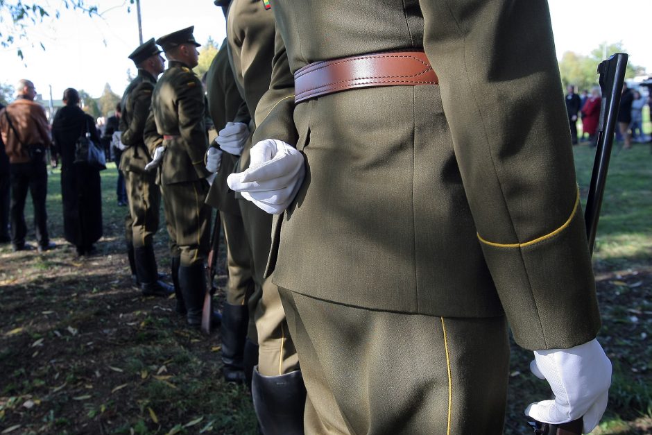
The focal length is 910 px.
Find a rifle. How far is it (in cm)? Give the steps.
Position in the image: (211, 275)
Edge pixels: (205, 332), (218, 210)
Size in the image = sqrt((218 - 205)**2 + (332 - 210)**2) = 123 px
Actual size ~ 63.3 cm
Depth = focal length * actual size / size in the image = 910 * 63.3 / 123 = 468.3 cm
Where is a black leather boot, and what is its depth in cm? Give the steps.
Position in the image: (234, 340)
Edge pixels: (232, 381), (234, 305)
Size in the image = sqrt((234 - 232)**2 + (381 - 305)**2) = 76 px
Actual size ~ 35.5 cm
Depth = focal length * actual size / size in the image = 910 * 35.5 / 76 = 425.1 cm
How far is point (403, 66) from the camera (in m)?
2.301
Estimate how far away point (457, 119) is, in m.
2.220
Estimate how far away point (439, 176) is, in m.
2.285
